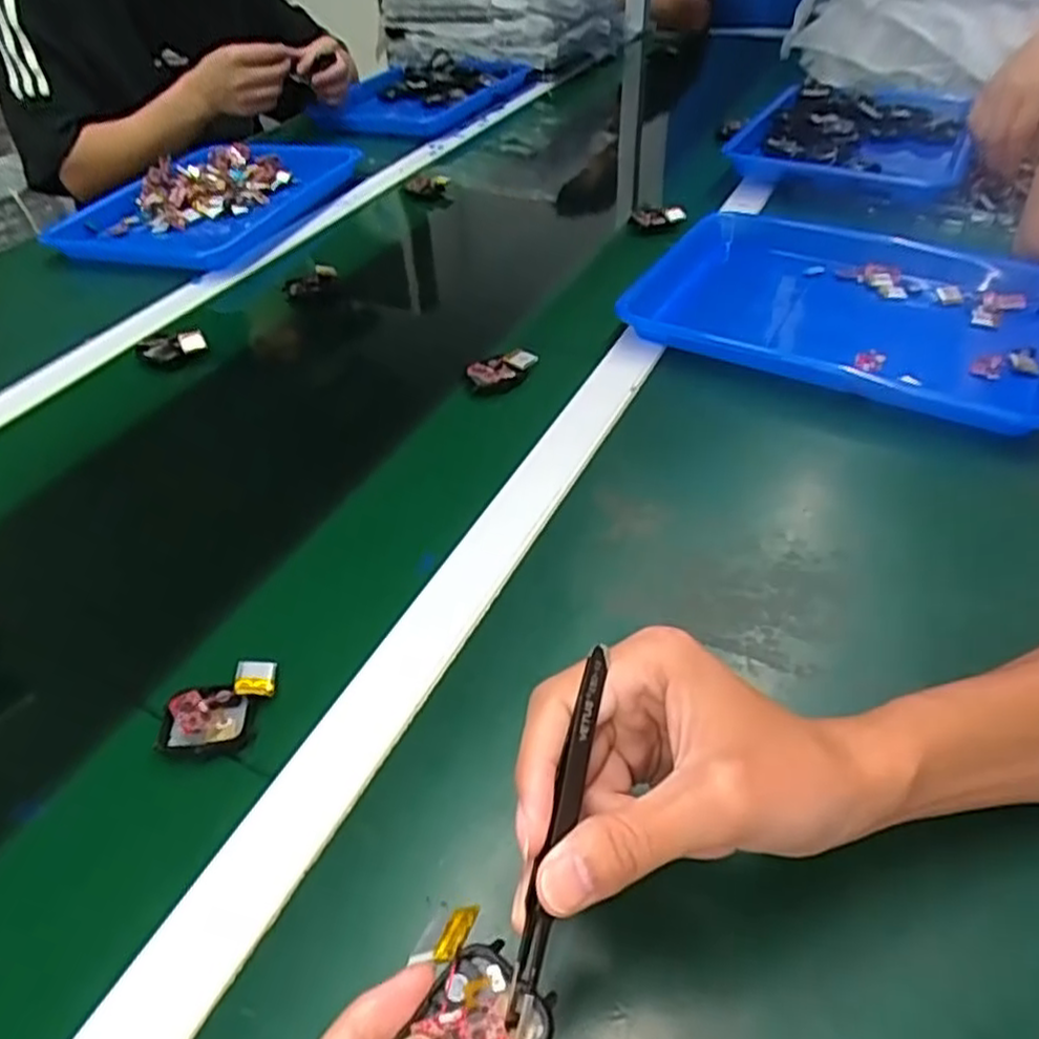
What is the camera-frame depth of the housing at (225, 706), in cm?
38.0
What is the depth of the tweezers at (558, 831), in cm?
23.9
